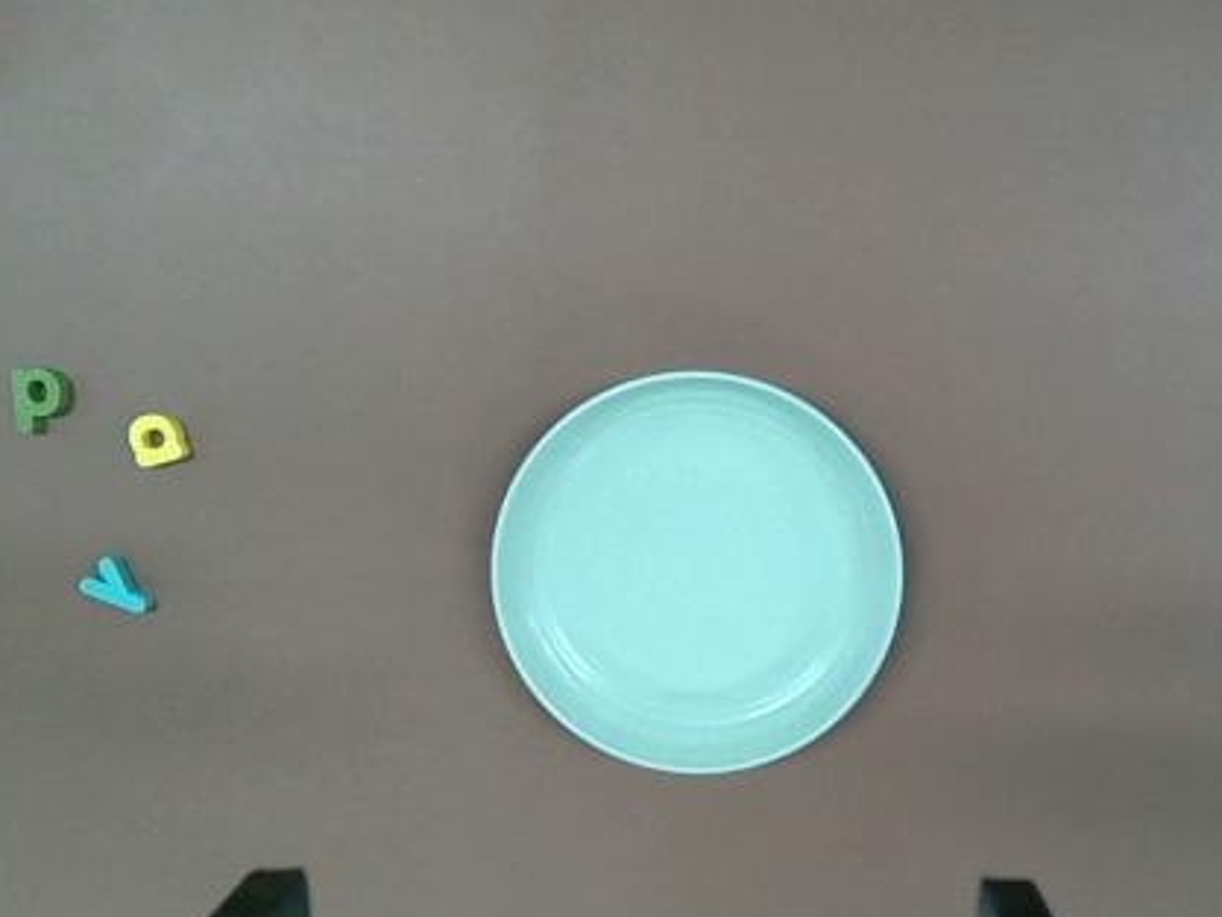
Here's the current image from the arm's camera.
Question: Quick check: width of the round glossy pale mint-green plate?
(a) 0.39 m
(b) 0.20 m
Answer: b

